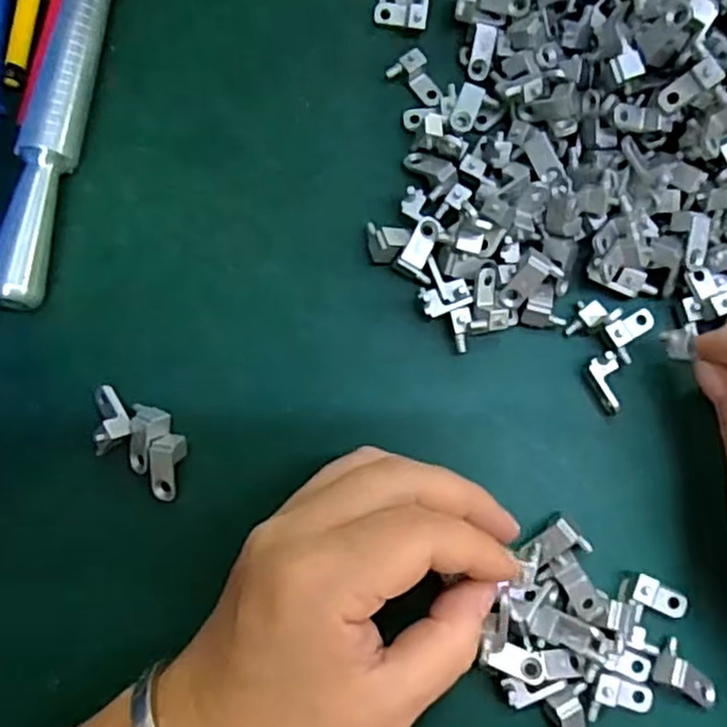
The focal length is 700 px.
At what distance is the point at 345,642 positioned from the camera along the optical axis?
0.197 m

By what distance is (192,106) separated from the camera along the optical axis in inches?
11.69

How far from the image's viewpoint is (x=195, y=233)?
0.943ft

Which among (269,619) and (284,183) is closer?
(269,619)

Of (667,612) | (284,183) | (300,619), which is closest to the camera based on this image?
(300,619)

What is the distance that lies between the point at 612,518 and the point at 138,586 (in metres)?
0.181

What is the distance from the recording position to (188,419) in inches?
10.90

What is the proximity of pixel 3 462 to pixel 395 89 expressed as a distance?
0.220 m

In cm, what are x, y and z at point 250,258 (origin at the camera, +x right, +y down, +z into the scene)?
(-4.6, -4.3, 28.7)

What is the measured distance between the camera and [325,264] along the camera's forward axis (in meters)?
0.286

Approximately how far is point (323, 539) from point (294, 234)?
133 millimetres

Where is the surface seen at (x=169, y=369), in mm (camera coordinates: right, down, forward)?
(-77, 2, 280)

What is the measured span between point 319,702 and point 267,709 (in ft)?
0.047

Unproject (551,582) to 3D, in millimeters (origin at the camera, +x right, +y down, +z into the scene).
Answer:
(70, 81, 263)

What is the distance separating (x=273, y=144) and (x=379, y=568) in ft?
0.598

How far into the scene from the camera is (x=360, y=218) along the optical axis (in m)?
0.289

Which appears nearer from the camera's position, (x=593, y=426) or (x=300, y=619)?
(x=300, y=619)

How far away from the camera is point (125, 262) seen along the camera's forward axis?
11.28 inches

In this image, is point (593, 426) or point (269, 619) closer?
point (269, 619)

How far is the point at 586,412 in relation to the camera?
0.280 metres

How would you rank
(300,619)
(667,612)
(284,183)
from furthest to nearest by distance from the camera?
(284,183) → (667,612) → (300,619)

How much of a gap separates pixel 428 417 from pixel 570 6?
184mm

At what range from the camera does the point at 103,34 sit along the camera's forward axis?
29.6 cm
